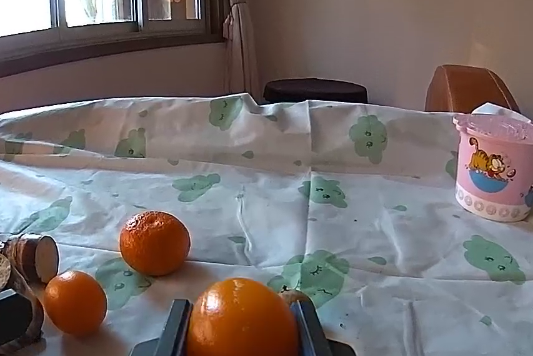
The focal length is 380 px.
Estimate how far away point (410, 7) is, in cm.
195.4
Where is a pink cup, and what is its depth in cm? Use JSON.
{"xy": [500, 157], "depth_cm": 27.6}
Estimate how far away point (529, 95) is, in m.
1.771
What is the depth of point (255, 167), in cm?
41.8
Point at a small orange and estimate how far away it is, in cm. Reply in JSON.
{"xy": [242, 329], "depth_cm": 9.7}
